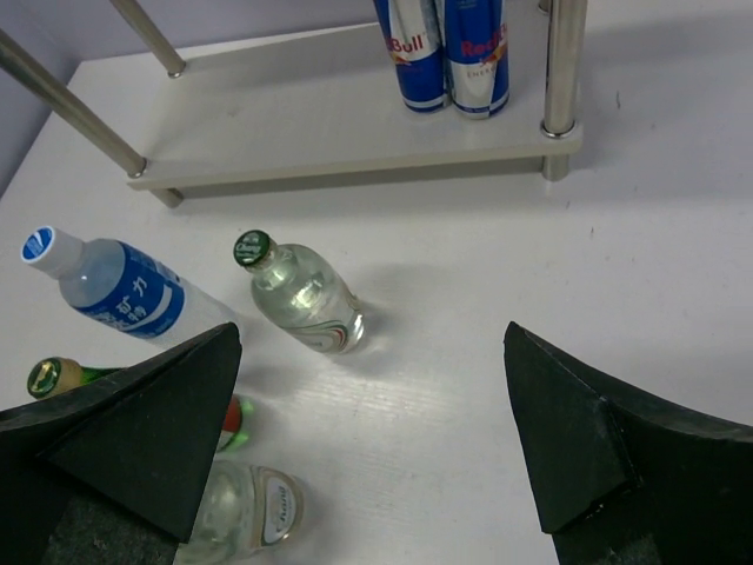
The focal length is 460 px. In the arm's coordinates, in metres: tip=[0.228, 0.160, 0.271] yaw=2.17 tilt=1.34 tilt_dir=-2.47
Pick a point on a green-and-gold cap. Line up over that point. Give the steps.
Green-and-gold cap: at (252, 247)
Going straight down, the gripper lands at: (477, 439)
Gap right in the image ≈ -0.117 m
Gap up in the image ≈ 0.104 m
Image right, in the arm's axes = (cos(yaw), sin(yaw)) = (cos(2.17), sin(2.17)) = (-0.564, 0.826)
Image up, in the arm's axes = (-sin(yaw), cos(yaw)) = (-0.826, -0.564)
Move = gap right × image right + gap up × image up = -0.117 × (-0.564, 0.826) + 0.104 × (-0.826, -0.564) = (-0.020, -0.155) m
Goal = tip + move = (0.228, 0.160) + (-0.020, -0.155) = (0.208, 0.005) m
Length of the move = √((-0.020)² + (-0.155)²) = 0.156 m
Lined up before the move (within 0.02 m)? 0.156 ≥ 0.02, so no
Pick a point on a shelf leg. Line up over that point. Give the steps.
Shelf leg: at (562, 114)
Going straight down, the gripper lands at: (477, 439)
Gap right in the image ≈ 0.101 m
Gap up in the image ≈ 0.244 m
Image right, in the arm's axes = (cos(yaw), sin(yaw)) = (cos(2.17), sin(2.17)) = (-0.564, 0.826)
Image up, in the arm's axes = (-sin(yaw), cos(yaw)) = (-0.826, -0.564)
Move = gap right × image right + gap up × image up = 0.101 × (-0.564, 0.826) + 0.244 × (-0.826, -0.564) = (-0.259, -0.054) m
Goal = tip + move = (0.228, 0.160) + (-0.259, -0.054) = (-0.031, 0.106) m
Length of the move = √((-0.259)² + (-0.054)²) = 0.265 m
Lined up before the move (within 0.02 m)? 0.265 ≥ 0.02, so no
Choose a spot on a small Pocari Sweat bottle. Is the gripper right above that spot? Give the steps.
Small Pocari Sweat bottle: at (111, 281)
Going straight down, the gripper lands at: (477, 439)
Gap right in the image ≈ -0.234 m
Gap up in the image ≈ 0.095 m
Image right, in the arm's axes = (cos(yaw), sin(yaw)) = (cos(2.17), sin(2.17)) = (-0.564, 0.826)
Image up, in the arm's axes = (-sin(yaw), cos(yaw)) = (-0.826, -0.564)
Move = gap right × image right + gap up × image up = -0.234 × (-0.564, 0.826) + 0.095 × (-0.826, -0.564) = (0.054, -0.247) m
Goal = tip + move = (0.228, 0.160) + (0.054, -0.247) = (0.282, -0.087) m
Length of the move = √(0.054² + (-0.247)²) = 0.253 m
Lined up (within 0.02 m)? 0.253 ≥ 0.02, so no
